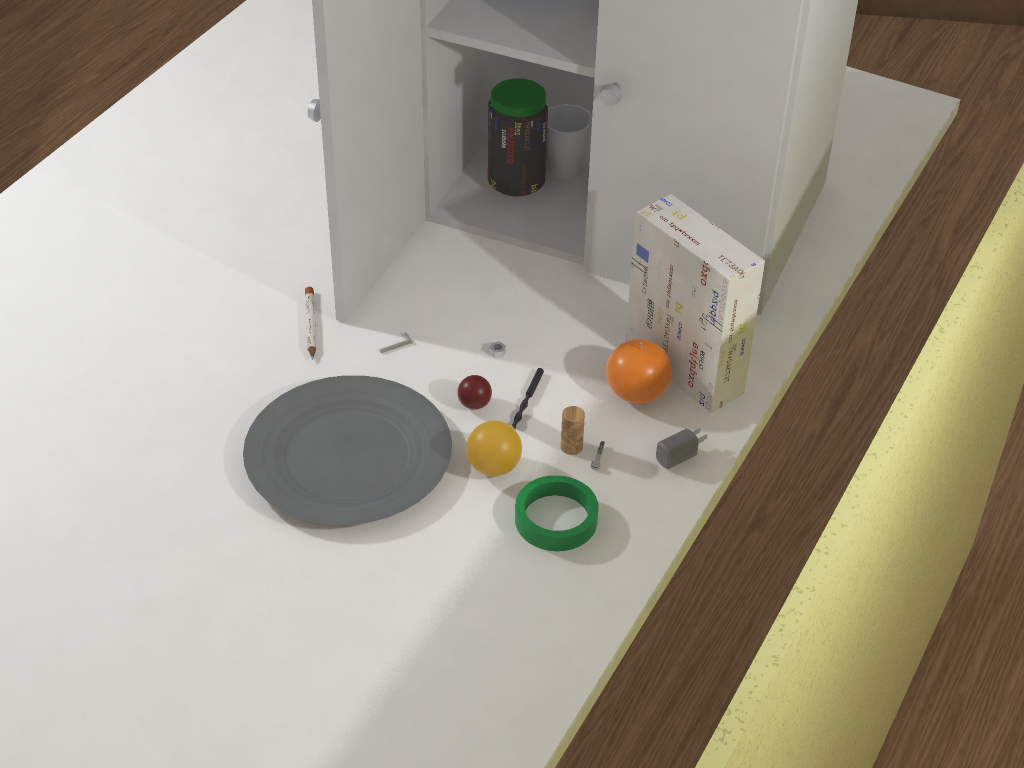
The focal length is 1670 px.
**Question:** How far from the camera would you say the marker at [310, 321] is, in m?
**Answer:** The image puts the marker at [310, 321] at a depth of 2.2 meters.

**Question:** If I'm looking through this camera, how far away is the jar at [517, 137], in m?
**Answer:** Judging by eye, the jar at [517, 137] is 2.3 meters from the camera.

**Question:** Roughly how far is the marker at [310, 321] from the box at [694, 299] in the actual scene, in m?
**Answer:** The distance separating the marker at [310, 321] and the box at [694, 299] is roughly 0.5 meters.

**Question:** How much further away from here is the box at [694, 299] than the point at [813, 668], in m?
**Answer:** The front-to-back separation from the point at [813, 668] back to the box at [694, 299] is 0.4 meters.

